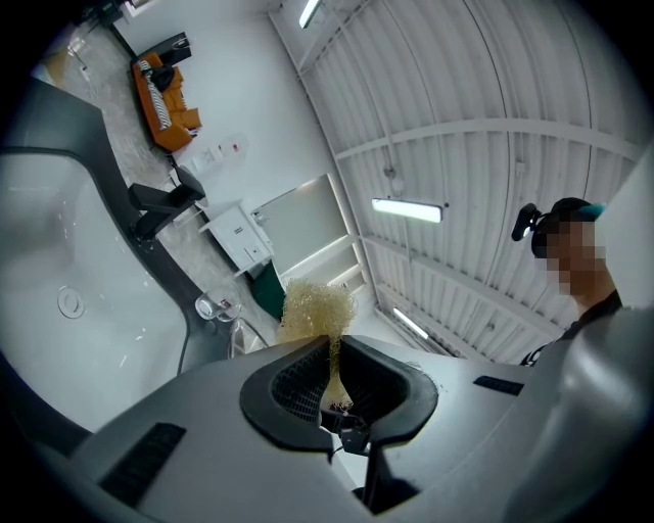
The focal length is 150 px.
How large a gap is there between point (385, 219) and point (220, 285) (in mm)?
2982

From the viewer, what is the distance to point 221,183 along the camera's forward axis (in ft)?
7.002

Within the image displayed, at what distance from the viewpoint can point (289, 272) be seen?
11.523 ft

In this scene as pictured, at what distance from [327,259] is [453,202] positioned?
111.42 inches

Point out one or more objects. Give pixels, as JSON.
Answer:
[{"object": "scrubber", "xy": [316, 310]}]

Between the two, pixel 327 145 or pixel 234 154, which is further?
pixel 327 145

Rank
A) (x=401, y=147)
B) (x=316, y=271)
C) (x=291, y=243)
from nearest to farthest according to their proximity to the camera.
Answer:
1. (x=401, y=147)
2. (x=291, y=243)
3. (x=316, y=271)

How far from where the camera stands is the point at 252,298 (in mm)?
2572

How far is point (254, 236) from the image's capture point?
2310mm

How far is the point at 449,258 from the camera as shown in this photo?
201.6 cm

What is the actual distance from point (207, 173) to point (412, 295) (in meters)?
4.828

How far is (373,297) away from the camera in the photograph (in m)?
5.191

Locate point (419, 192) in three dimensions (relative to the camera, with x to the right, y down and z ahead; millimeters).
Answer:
(1199, -937, 1880)

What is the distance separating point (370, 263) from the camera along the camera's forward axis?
415.9cm

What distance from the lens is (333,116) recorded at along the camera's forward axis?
2.230 m

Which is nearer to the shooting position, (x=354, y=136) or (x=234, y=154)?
(x=234, y=154)

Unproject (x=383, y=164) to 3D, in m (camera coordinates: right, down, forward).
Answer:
(0.792, -1.481, 2.121)

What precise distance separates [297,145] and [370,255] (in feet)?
10.057
